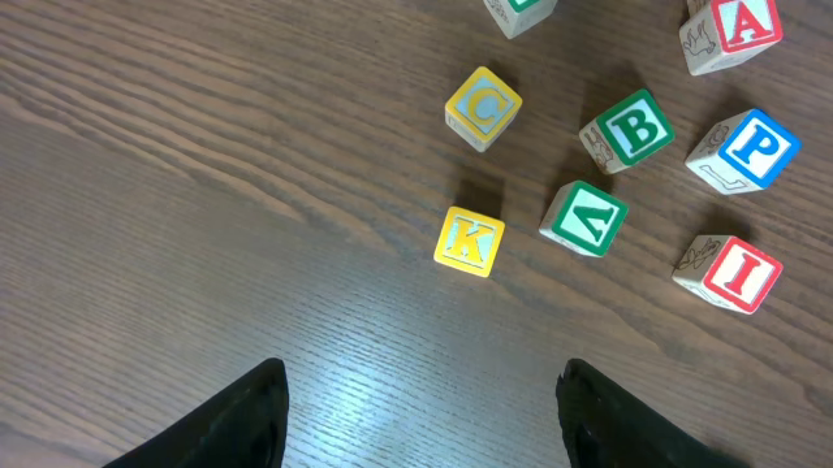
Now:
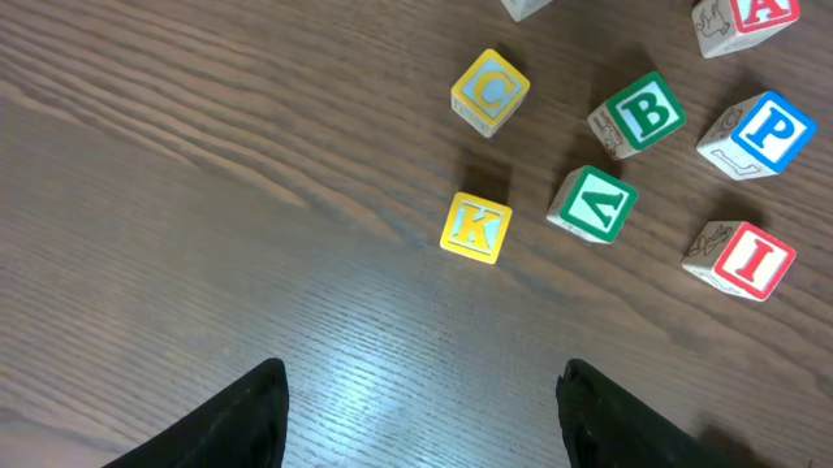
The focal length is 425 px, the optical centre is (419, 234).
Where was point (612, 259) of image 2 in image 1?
[604, 272]
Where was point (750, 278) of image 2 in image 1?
[738, 291]
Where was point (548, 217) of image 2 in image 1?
[540, 231]
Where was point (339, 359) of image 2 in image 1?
[333, 371]
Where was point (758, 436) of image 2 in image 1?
[749, 447]
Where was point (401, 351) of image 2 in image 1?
[396, 363]
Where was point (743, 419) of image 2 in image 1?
[734, 430]
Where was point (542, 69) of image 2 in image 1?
[534, 85]
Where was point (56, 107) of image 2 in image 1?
[54, 120]
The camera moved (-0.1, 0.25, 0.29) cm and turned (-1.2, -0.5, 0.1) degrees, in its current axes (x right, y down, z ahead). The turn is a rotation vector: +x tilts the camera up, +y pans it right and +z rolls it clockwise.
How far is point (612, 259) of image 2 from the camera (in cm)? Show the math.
Same point in image 1: (604, 272)
Lens distortion: small
With the camera's turn undone = (604, 272) rotated by (1.2, 0.5, -0.1) degrees = (608, 263)
Shift in x = 608 - 612 = -4 px, too small to triangulate
Estimated depth ≈ 23.9 cm
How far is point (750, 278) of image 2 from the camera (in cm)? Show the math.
Same point in image 1: (738, 291)
Lens distortion: small
With the camera's turn undone = (738, 291) rotated by (1.2, 0.5, -0.1) degrees = (743, 282)
Shift in x = 743 - 750 = -7 px, too small to triangulate
Estimated depth ≈ 20.4 cm
